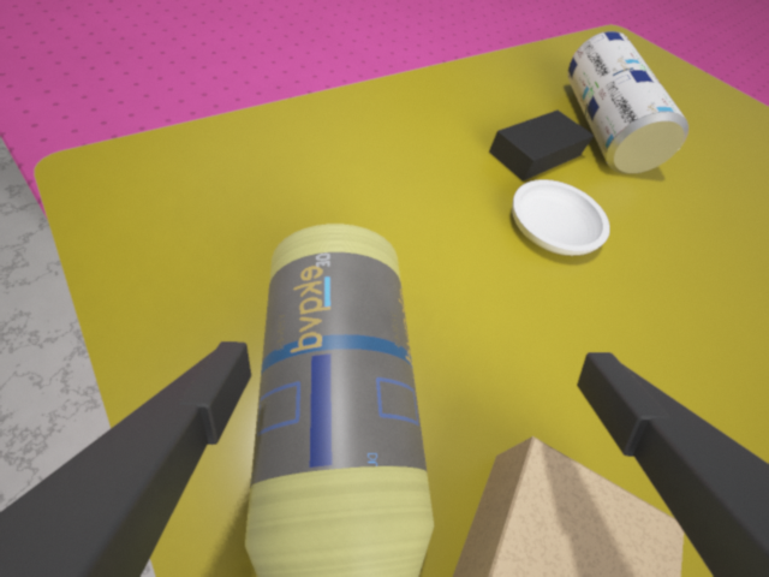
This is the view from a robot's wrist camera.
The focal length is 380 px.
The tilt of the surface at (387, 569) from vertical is 52°.
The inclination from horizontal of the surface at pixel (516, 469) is 90°.
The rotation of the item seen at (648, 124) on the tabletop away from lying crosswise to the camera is 88°.
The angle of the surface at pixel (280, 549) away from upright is 45°.
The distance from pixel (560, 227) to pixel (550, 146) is 7 cm.
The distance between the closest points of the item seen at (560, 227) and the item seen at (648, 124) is 5 cm.
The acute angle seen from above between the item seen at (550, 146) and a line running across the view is 34°.
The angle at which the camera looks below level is 55°.
